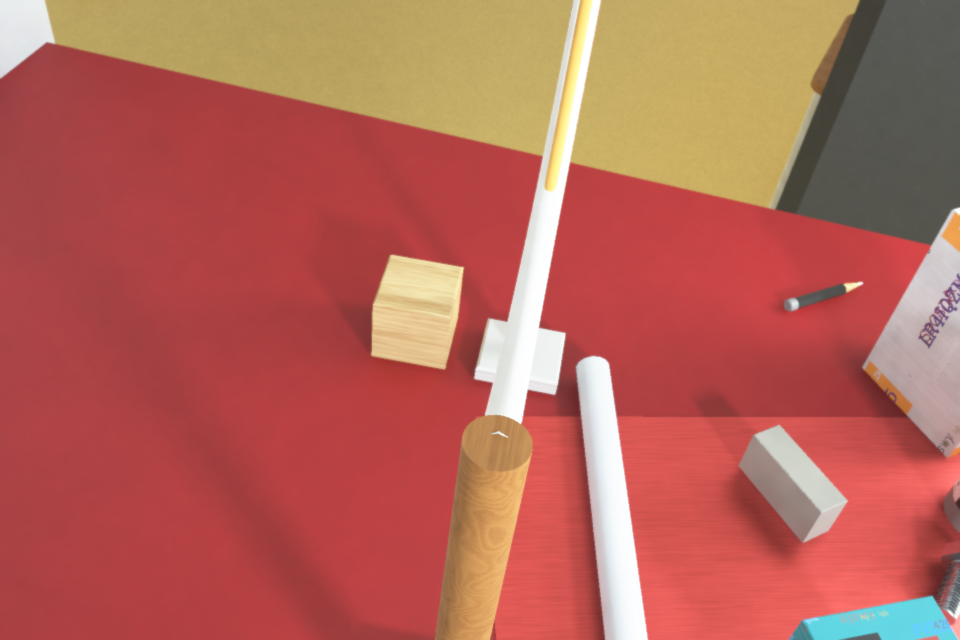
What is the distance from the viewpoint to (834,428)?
706 millimetres

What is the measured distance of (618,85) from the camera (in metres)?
2.822

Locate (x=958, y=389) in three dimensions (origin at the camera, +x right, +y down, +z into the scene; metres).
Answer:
(0.343, 0.050, 0.671)

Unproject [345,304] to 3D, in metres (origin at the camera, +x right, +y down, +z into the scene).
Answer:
(-0.108, -0.012, 0.750)

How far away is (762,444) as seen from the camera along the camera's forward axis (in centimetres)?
64.0

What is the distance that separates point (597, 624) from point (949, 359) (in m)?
0.325

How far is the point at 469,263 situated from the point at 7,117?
18.41 inches

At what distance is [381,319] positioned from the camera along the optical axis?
2.240 feet

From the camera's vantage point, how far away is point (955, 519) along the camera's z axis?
2.130ft

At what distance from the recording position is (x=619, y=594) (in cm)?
56.1

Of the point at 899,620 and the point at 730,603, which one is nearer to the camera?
the point at 899,620

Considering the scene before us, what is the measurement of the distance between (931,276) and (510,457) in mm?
492

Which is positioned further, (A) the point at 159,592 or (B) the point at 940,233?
(B) the point at 940,233

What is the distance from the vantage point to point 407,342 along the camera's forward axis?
69.5cm

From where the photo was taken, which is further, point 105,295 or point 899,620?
point 105,295

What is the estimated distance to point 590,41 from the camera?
470mm

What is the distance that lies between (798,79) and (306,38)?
1540 millimetres
